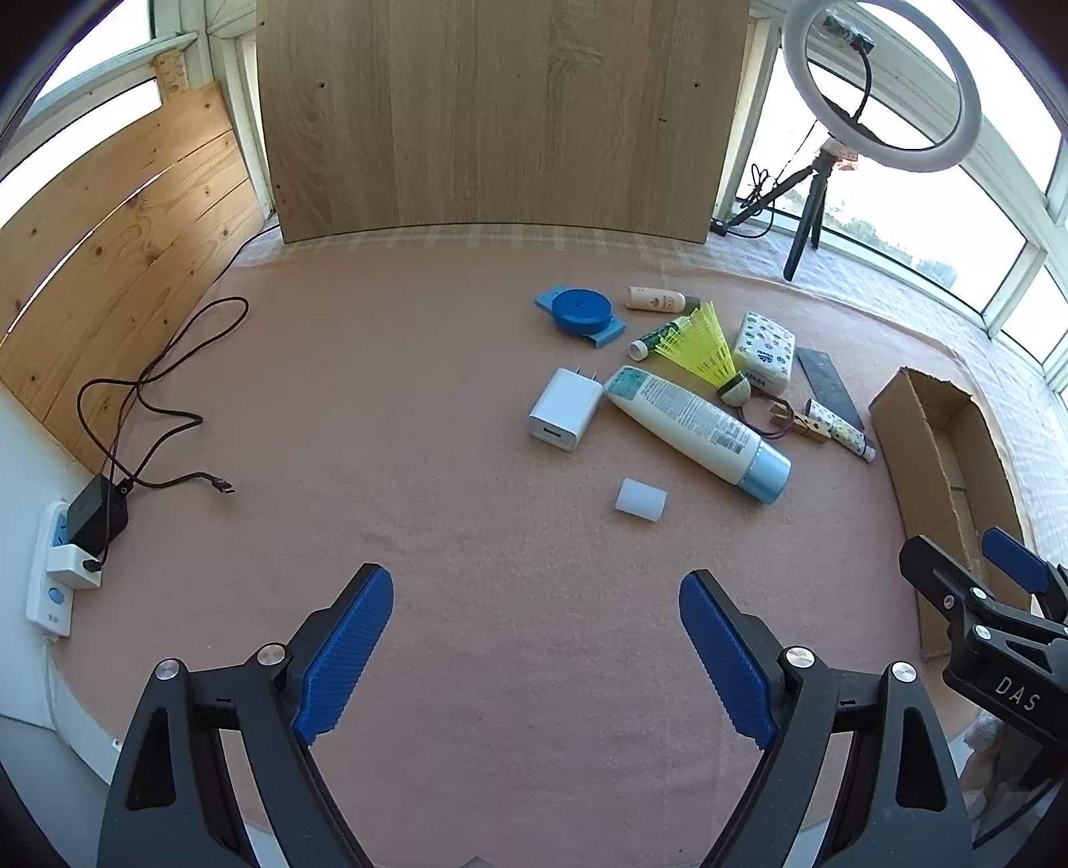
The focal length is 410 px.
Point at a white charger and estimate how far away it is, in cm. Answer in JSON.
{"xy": [565, 408], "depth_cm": 26.2}
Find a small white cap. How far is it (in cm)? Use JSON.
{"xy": [642, 499], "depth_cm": 24.4}
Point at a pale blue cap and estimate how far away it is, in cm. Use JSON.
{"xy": [765, 475], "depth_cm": 23.9}
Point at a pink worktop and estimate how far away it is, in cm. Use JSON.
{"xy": [402, 400], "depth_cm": 28.8}
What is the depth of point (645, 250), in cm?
41.6
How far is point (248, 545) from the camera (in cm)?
22.3
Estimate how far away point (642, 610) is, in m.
0.22
